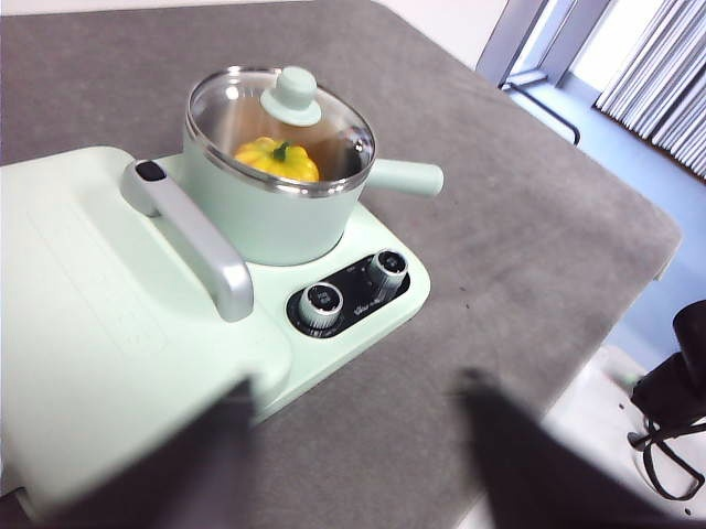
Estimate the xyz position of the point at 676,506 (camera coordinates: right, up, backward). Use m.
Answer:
(0.287, -0.221, -0.456)

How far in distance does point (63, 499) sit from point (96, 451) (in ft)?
0.084

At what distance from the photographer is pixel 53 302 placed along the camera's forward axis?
31.1 centimetres

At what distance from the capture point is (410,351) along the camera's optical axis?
1.594 feet

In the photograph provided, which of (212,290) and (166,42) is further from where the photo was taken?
(166,42)

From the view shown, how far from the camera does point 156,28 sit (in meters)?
0.729

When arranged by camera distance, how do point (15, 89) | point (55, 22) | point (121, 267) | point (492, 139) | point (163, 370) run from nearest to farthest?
1. point (163, 370)
2. point (121, 267)
3. point (15, 89)
4. point (55, 22)
5. point (492, 139)

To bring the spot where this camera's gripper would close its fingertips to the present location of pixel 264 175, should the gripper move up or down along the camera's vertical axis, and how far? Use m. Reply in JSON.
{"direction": "up", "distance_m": 0.094}

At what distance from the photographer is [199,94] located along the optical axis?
406 mm

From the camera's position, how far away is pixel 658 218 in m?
0.835

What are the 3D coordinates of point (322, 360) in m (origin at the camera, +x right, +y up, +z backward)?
(-0.029, -0.073, -0.380)

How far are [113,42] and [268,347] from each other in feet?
1.830

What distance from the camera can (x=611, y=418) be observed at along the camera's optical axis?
503mm

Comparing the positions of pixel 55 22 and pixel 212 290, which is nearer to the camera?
pixel 212 290

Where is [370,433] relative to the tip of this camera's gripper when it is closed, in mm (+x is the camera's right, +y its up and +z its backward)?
(6, -111, -293)

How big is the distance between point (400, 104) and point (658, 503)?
633 millimetres

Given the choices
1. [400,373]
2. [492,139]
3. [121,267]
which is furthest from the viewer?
[492,139]

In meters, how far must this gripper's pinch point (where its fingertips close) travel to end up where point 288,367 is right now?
0.219

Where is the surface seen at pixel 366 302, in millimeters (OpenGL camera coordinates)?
(5, -32, -429)

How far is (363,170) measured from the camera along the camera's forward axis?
0.396m

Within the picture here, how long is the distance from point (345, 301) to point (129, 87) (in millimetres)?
417

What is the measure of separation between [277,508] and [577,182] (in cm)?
70.2

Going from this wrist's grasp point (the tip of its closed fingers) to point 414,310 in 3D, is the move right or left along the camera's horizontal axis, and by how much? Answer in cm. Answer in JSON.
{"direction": "right", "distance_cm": 4.6}

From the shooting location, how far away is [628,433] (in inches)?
19.54

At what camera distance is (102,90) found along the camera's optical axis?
23.56 inches

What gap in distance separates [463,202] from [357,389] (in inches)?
13.58
